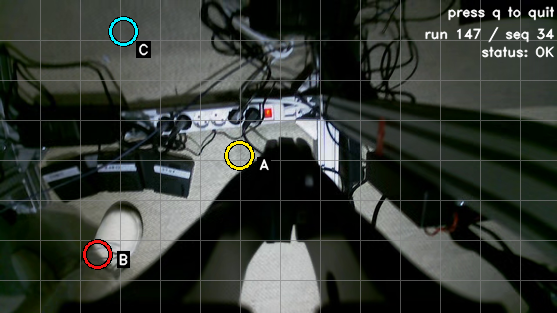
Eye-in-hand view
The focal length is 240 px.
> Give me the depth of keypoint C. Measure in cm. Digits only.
40
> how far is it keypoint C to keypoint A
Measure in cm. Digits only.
30
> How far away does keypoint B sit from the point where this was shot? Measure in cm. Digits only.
47
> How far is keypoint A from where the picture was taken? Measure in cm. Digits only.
48
